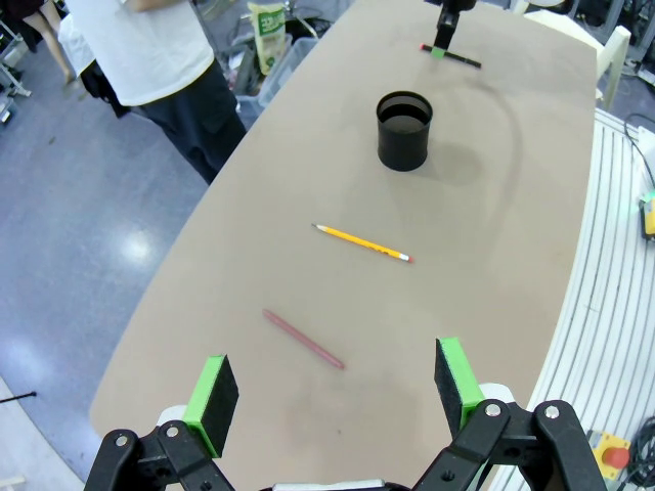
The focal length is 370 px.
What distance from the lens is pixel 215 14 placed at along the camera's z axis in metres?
2.428

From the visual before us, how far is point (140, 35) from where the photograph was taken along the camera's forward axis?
0.693 meters

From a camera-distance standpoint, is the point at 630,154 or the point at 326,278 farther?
the point at 630,154

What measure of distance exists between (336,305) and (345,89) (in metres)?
0.412

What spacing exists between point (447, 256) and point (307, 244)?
8.24 inches

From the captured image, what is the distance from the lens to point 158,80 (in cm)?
81.8

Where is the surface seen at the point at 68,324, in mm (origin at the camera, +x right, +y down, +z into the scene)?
(-1427, 392, 1645)

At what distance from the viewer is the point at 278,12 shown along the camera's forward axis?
65.81 inches

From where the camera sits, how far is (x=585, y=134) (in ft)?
1.838

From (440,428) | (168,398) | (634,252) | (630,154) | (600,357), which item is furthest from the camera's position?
(630,154)

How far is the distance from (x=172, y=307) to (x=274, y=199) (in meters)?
0.242

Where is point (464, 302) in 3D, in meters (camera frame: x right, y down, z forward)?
(0.188, 0.070, 0.497)

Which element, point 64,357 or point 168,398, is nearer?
point 168,398

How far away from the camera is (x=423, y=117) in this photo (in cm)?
52.6

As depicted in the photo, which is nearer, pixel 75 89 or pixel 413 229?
pixel 413 229

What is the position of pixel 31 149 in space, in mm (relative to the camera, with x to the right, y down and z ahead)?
(-2436, -840, 2241)

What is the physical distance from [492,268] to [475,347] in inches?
4.66

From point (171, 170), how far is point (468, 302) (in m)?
1.826

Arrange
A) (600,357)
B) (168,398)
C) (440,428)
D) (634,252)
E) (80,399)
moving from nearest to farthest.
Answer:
(440,428) → (168,398) → (600,357) → (634,252) → (80,399)

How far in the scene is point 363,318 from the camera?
20.06 inches

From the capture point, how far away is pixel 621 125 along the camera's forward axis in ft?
2.310

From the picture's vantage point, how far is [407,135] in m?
0.497

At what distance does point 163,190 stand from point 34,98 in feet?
7.825
